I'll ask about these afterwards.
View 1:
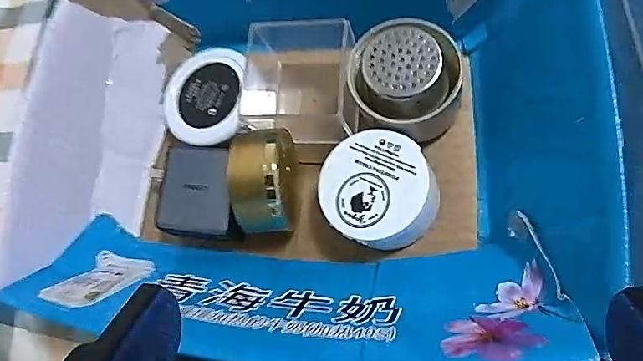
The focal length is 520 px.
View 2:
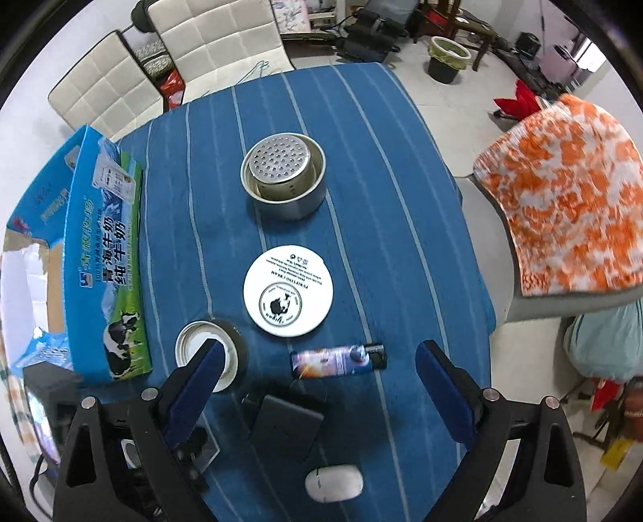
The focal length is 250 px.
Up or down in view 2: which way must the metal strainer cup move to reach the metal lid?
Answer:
Down.
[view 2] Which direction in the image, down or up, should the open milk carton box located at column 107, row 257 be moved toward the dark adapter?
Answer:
Down.
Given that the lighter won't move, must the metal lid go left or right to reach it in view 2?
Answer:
Right.
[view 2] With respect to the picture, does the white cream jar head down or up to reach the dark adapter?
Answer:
Down.
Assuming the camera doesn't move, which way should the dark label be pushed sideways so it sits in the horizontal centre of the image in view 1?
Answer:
Right.
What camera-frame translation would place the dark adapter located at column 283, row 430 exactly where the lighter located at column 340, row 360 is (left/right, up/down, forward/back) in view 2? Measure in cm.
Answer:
Right: 4.8 cm, up: 5.9 cm, forward: 2.2 cm.
